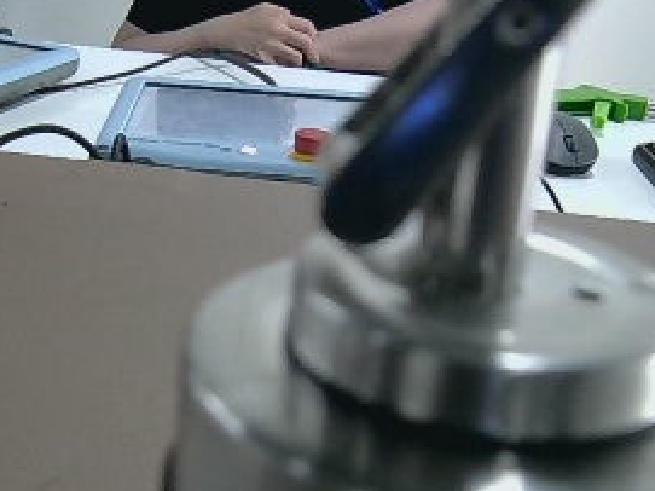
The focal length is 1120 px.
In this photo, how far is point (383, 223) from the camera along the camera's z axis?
0.086 m

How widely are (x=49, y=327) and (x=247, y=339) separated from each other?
364mm

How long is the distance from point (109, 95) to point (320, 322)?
106.1 centimetres

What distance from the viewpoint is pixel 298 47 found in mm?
1463

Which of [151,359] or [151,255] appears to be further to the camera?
[151,255]

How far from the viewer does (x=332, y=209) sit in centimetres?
8.7

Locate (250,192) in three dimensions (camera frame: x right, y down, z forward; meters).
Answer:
(-0.042, -0.029, 0.609)

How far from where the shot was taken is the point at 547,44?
0.272ft

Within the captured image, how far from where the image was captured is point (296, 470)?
0.263ft

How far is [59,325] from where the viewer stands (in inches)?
17.49

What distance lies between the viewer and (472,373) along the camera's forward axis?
0.081m

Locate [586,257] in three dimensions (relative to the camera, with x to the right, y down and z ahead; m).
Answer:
(0.023, 0.001, 0.100)

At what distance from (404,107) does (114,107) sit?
3.058ft

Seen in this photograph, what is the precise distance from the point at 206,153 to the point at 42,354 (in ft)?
1.583

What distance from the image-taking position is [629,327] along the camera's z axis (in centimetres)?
8.7

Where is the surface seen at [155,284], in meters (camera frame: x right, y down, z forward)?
(-0.076, 0.017, 0.490)

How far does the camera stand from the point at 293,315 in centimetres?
9.2

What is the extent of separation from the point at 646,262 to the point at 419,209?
51.0 centimetres
